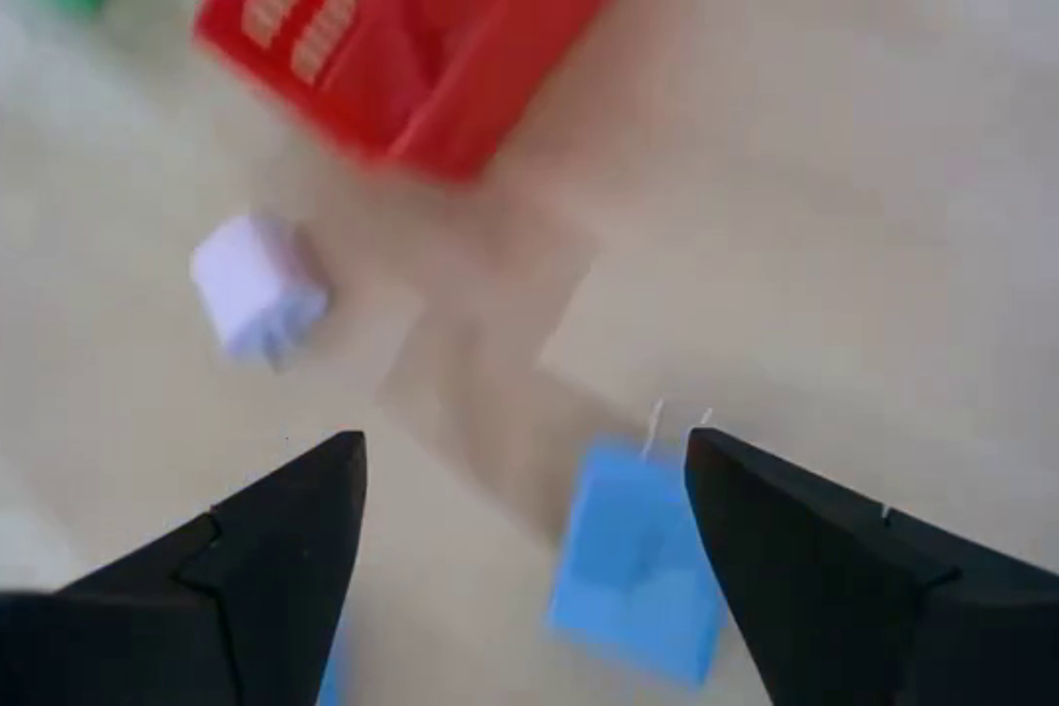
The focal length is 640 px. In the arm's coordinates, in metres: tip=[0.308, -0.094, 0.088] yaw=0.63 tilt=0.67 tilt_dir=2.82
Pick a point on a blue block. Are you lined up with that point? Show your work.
Blue block: pixel (638, 559)
Going straight down, the gripper lands at: (626, 458)
Error right in the picture ≈ 0.003 m
Error up in the picture ≈ -0.027 m
Picture right, in the arm's axes = (cos(yaw), sin(yaw)) = (cos(0.63), sin(0.63)) = (0.808, 0.589)
Picture up, in the arm's axes = (-sin(yaw), cos(yaw)) = (-0.589, 0.808)
Move = error right * picture right + error up * picture up = 0.003 * (0.808, 0.589) + (-0.027) * (-0.589, 0.808) = (0.018, -0.020) m
Goal = tip + move = (0.308, -0.094) + (0.018, -0.020) = (0.326, -0.114) m
Distance to move = sqrt(0.018^2 + (-0.020)^2) = 0.027 m
Lined up (within 0.02 m)? 0.027 >= 0.02, so no
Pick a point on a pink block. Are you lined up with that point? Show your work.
Pink block: pixel (257, 285)
Going straight down, the gripper lands at: (626, 458)
Error right in the picture ≈ -0.134 m
Error up in the picture ≈ 0.064 m
Picture right, in the arm's axes = (cos(yaw), sin(yaw)) = (cos(0.63), sin(0.63)) = (0.808, 0.589)
Picture up, in the arm's axes = (-sin(yaw), cos(yaw)) = (-0.589, 0.808)
Move = error right * picture right + error up * picture up = -0.134 * (0.808, 0.589) + 0.064 * (-0.589, 0.808) = (-0.146, -0.027) m
Goal = tip + move = (0.308, -0.094) + (-0.146, -0.027) = (0.162, -0.121) m
Distance to move = sqrt((-0.146)^2 + (-0.027)^2) = 0.148 m
Lined up (within 0.02 m)? 0.148 >= 0.02, so no
